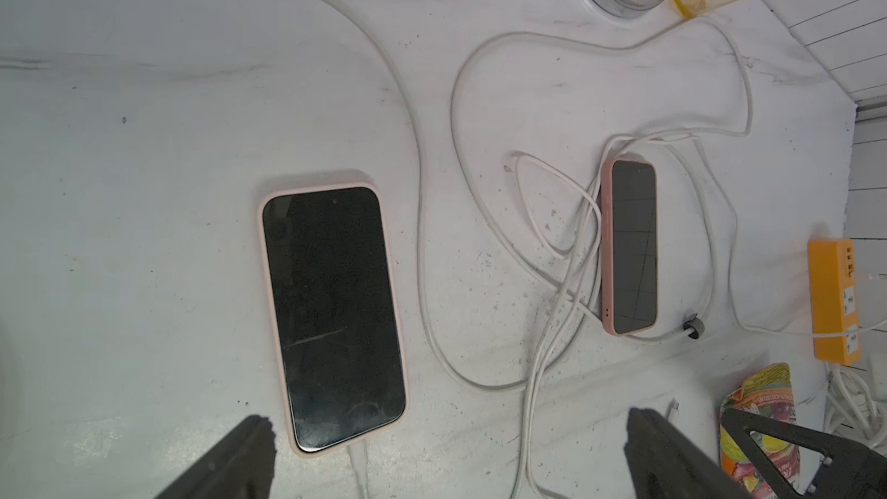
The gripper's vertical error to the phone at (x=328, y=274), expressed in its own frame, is 4.7 centimetres down.
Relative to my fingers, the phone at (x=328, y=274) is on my left.
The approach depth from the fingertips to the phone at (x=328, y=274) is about 12.9 centimetres.
